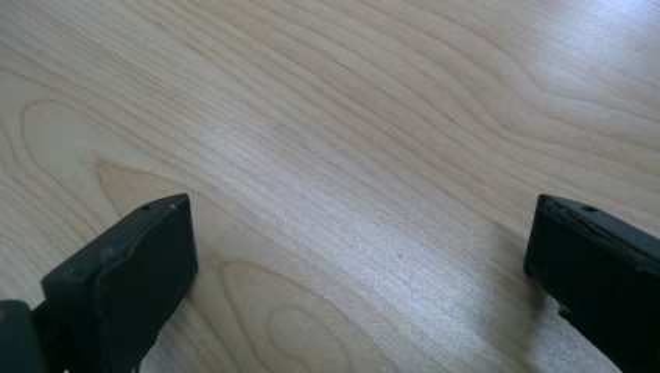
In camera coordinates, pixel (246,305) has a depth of nine centimetres.
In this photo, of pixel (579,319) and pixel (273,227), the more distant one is pixel (273,227).
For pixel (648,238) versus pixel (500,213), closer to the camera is pixel (648,238).
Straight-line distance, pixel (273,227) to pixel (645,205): eleven centimetres.
